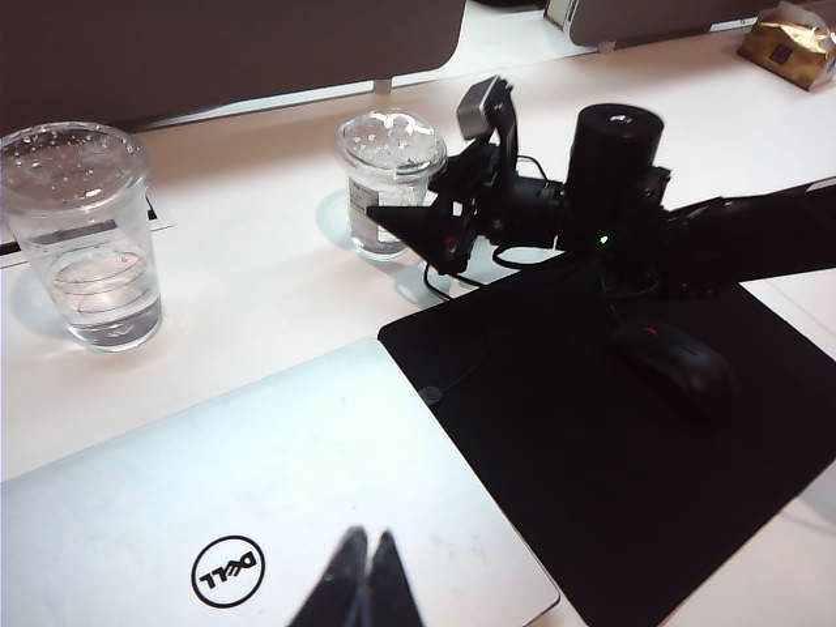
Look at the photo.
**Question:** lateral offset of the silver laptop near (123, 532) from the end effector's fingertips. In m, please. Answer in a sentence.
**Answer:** The sideways correction needed to align the end effector with the silver laptop near (123, 532) is 0.171 m to the left.

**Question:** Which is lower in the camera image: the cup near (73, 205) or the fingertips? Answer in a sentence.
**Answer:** The fingertips are lower in the camera image.

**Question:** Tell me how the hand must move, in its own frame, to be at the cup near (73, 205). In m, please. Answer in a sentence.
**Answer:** It's 0.199 m to the left, 0.033 m down and 0.267 m forward.

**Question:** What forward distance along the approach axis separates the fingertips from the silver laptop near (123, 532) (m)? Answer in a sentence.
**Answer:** The axial distance from the jaws to the silver laptop near (123, 532) is 0.177 m.

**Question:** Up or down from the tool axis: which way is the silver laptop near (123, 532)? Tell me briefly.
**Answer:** It's down in the gripper's frame.

